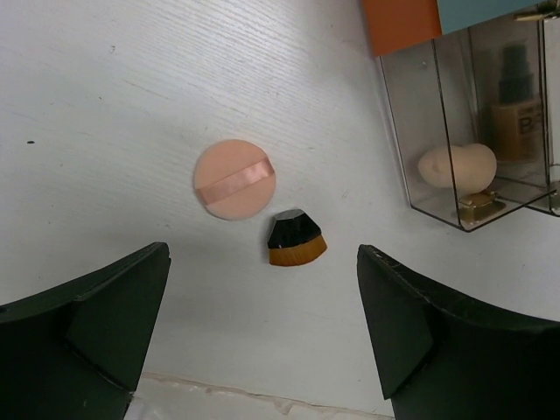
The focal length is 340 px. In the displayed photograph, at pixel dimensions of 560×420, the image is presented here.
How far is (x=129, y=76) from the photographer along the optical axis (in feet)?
0.741

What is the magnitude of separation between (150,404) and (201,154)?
0.704 feet

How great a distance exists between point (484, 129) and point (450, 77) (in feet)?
0.178

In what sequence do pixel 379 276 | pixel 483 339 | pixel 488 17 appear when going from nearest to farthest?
pixel 483 339
pixel 379 276
pixel 488 17

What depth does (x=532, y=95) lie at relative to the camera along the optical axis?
0.260 meters

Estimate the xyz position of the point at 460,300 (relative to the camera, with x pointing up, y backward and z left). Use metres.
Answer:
(-0.022, -0.084, -0.046)

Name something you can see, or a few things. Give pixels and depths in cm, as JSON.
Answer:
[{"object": "white table", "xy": [105, 106], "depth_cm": 22.7}, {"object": "peach round puff", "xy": [234, 178], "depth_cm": 24.8}]

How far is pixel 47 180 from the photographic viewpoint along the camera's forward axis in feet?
0.755

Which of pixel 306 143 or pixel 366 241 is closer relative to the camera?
pixel 306 143

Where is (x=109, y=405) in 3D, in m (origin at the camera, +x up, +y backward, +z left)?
(-0.056, -0.099, 0.048)

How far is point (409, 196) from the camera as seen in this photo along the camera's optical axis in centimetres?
29.9

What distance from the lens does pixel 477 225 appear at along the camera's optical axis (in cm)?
24.9

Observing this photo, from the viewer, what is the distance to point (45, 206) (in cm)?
23.3

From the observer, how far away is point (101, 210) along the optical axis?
0.243 meters

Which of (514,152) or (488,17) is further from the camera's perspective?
(514,152)

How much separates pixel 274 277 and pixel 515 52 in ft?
0.842

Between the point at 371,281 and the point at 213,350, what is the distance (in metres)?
0.208

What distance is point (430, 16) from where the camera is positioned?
188 millimetres
